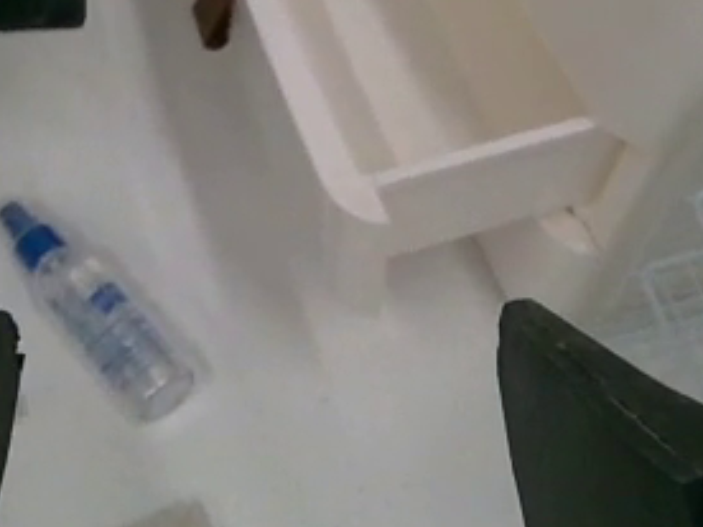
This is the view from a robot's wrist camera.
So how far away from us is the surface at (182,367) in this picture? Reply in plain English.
Somewhere near 44.6cm.

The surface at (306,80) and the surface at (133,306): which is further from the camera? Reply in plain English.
The more distant is the surface at (133,306).

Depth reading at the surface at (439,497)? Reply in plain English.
44.3cm.

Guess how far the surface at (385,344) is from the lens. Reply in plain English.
It's 47.5cm away.

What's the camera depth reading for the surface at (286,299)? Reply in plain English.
Close to 48.3cm.

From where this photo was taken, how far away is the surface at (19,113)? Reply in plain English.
That's 52.5cm.

